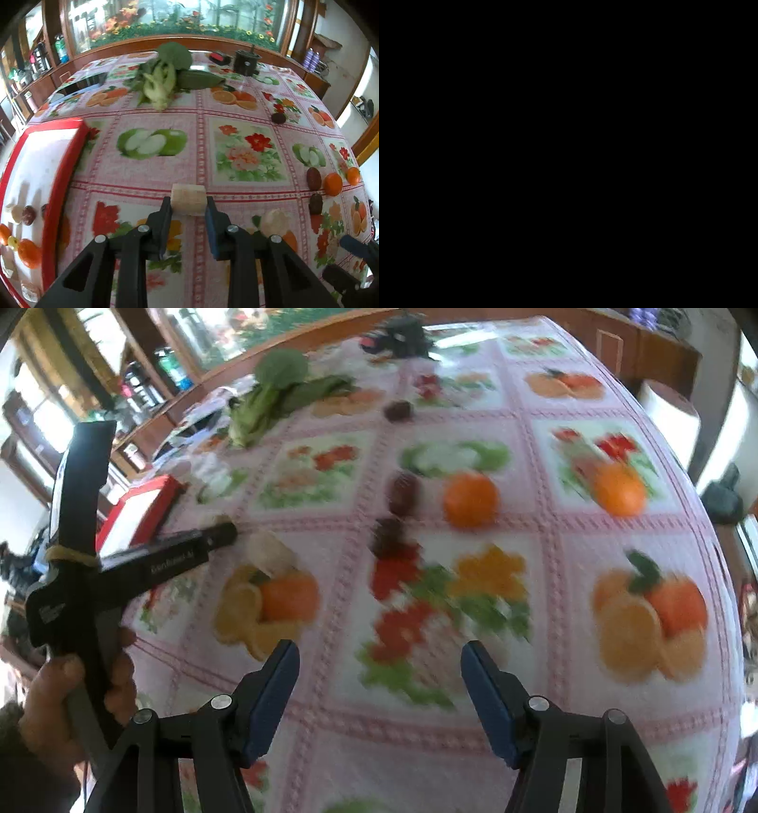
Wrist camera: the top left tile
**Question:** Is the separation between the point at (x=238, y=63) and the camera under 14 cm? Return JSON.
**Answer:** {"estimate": false}

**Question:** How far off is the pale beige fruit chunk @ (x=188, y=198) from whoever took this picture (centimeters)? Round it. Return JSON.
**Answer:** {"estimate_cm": 11}

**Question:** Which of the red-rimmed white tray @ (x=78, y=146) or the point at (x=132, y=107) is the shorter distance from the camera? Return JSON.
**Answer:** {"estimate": "red-rimmed white tray @ (x=78, y=146)"}

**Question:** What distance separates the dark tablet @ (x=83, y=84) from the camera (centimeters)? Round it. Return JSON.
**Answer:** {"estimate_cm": 25}

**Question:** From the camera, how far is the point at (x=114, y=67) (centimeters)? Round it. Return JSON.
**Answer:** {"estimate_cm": 31}

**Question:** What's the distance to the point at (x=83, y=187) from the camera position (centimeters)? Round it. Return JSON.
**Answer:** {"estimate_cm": 13}

